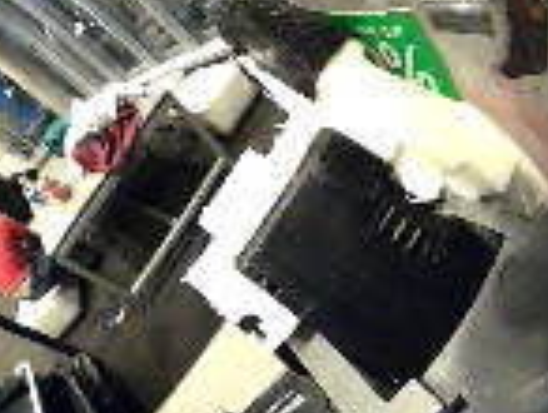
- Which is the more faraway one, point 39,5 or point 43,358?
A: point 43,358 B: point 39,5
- B
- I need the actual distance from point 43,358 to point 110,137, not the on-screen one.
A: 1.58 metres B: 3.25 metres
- A
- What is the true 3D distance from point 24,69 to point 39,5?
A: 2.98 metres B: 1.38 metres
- B
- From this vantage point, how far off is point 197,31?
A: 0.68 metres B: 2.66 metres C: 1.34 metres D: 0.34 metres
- B
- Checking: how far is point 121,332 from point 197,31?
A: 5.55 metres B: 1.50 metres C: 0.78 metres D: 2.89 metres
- D
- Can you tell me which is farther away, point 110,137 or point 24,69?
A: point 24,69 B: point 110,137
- A
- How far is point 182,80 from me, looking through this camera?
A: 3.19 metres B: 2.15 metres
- B
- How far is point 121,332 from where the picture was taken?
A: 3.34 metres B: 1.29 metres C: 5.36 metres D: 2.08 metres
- B
